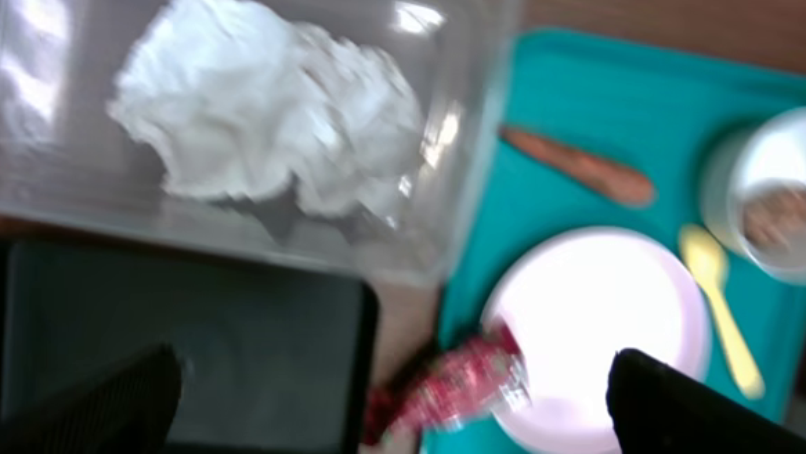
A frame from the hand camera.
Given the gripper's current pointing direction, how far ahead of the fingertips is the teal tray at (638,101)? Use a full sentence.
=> In the gripper's forward direction, the gap from the tips to the teal tray at (638,101) measures 27.6 cm.
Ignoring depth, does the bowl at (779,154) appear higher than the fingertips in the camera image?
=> Yes.
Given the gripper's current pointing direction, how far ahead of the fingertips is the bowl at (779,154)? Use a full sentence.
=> In the gripper's forward direction, the gap from the tips to the bowl at (779,154) measures 25.2 cm.
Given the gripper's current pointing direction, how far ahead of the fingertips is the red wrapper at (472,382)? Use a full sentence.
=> In the gripper's forward direction, the gap from the tips to the red wrapper at (472,382) measures 15.9 cm.
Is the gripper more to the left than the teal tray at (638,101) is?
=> yes
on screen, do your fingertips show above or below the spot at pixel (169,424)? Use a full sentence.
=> In the shot, the fingertips are above the spot at pixel (169,424).
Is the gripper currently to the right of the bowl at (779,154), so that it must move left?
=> no
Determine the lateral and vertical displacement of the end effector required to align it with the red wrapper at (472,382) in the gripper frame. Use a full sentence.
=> The alignment correction needed for the red wrapper at (472,382) in gripper coordinates is 5.4 cm right and 17.8 cm down.
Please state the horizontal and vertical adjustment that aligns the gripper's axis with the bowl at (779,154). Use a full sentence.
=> To center the bowl at (779,154) on the tool axis, the gripper moves 29.3 cm right and 4.1 cm down.
